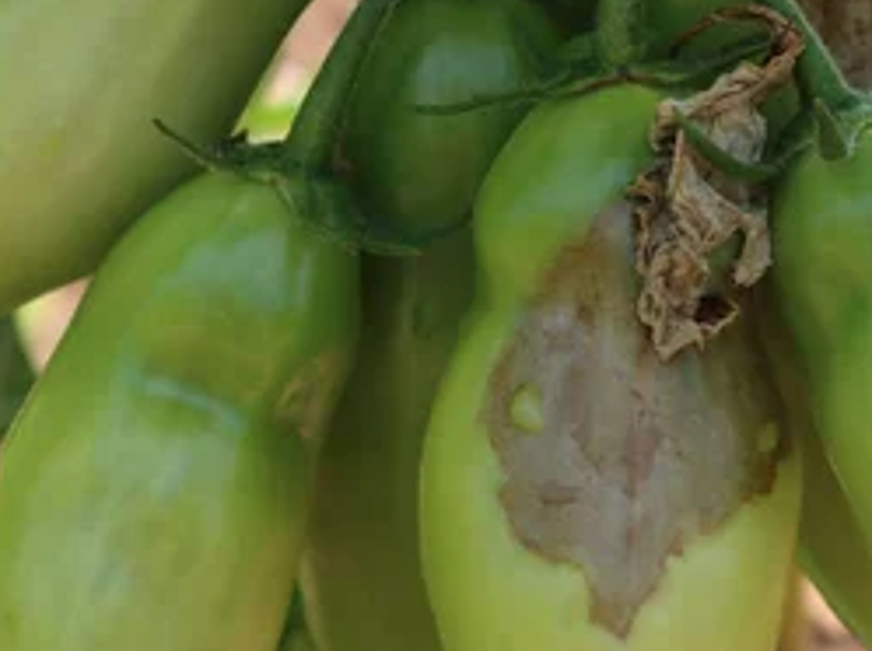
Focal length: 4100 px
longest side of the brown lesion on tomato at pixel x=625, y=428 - 1.5 inches
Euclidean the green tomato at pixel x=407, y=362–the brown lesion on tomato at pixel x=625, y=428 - 1.5 inches
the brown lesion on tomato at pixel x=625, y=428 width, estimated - 1.0 inches
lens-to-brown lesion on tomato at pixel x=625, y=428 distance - 14.4 inches
